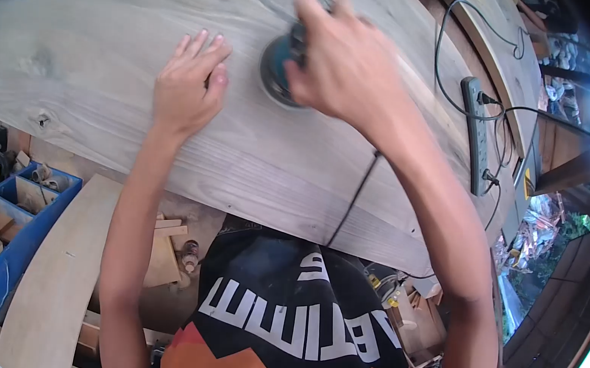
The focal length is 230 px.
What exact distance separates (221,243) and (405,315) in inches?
87.05

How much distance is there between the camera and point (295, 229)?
1.350 feet

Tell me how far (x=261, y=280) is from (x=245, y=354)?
150mm

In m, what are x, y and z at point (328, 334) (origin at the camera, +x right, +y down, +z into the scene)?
(0.041, 0.165, 0.220)

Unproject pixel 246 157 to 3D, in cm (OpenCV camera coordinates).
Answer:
(-7.1, -3.9, 33.9)

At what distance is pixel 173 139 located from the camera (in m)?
0.254

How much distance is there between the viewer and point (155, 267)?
3.449 ft

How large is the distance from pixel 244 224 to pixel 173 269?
879 mm

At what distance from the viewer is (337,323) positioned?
0.753 feet

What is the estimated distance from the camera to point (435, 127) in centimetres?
42.9

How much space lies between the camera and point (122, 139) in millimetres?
258

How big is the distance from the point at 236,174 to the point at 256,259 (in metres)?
0.141

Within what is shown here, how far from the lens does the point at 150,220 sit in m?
0.262

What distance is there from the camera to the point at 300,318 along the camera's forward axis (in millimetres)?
252

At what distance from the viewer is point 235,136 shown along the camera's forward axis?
325mm

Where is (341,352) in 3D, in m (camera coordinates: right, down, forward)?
(0.053, 0.172, 0.192)
